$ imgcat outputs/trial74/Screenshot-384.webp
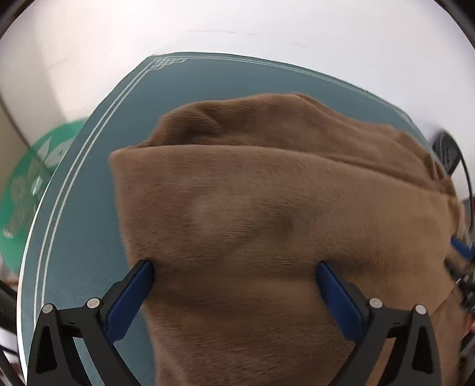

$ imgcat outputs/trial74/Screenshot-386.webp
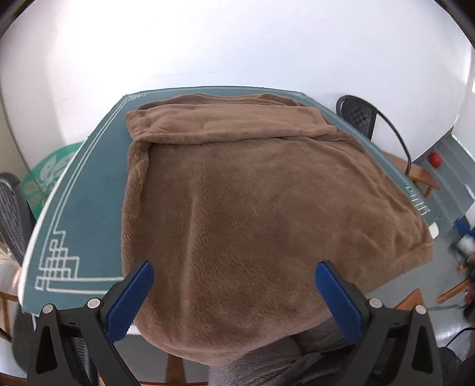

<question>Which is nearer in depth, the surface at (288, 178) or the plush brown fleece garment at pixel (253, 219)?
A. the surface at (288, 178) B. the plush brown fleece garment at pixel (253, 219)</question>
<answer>B. the plush brown fleece garment at pixel (253, 219)</answer>
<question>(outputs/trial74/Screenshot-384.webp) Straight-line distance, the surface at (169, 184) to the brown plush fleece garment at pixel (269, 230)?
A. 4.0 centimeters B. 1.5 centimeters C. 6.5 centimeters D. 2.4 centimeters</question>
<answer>C. 6.5 centimeters</answer>
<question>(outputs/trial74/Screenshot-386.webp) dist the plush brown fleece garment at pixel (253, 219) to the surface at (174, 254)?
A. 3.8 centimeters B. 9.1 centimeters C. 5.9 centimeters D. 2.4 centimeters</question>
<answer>B. 9.1 centimeters</answer>
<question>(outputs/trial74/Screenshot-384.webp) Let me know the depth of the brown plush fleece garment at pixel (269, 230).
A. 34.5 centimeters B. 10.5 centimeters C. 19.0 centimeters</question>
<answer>B. 10.5 centimeters</answer>
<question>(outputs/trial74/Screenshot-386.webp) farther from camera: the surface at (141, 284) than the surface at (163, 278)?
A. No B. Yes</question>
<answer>A. No</answer>
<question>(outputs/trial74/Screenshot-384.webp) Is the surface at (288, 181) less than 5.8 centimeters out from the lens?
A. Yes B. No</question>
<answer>B. No</answer>
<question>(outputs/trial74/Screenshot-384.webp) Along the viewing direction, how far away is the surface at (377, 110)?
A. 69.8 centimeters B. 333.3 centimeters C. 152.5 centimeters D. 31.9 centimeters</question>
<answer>D. 31.9 centimeters</answer>
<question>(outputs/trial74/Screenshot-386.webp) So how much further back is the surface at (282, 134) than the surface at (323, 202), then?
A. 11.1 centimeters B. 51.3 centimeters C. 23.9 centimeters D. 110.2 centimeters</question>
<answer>A. 11.1 centimeters</answer>
